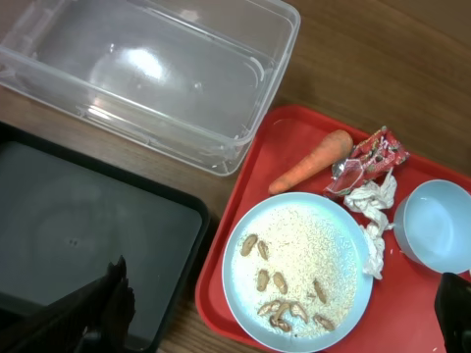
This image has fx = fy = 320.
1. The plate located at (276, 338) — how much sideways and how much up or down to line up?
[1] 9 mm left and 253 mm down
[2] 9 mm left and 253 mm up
1
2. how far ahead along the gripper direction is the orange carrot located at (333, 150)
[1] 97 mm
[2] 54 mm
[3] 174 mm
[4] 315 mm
4
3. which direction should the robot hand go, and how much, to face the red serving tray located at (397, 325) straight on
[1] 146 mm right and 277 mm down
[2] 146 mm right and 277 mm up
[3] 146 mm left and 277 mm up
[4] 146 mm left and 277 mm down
1
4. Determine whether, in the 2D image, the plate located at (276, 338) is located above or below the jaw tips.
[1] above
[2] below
2
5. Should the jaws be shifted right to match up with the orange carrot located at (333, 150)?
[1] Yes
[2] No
1
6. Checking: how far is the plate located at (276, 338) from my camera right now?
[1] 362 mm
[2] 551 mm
1
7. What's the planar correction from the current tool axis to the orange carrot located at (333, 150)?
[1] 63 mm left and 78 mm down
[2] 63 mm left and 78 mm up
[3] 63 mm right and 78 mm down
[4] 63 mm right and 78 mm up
3
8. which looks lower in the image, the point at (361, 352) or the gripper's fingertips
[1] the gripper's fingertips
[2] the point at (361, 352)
2
